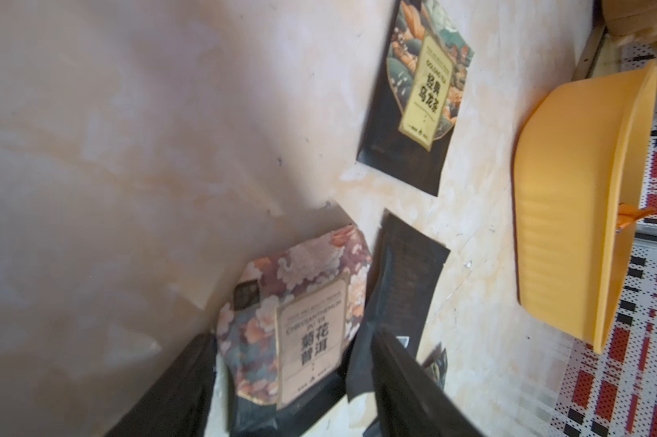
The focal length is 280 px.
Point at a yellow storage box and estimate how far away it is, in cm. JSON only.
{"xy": [580, 157], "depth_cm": 20.1}
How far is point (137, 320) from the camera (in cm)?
8.5
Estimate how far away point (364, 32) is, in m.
0.124
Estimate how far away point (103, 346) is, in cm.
8.1
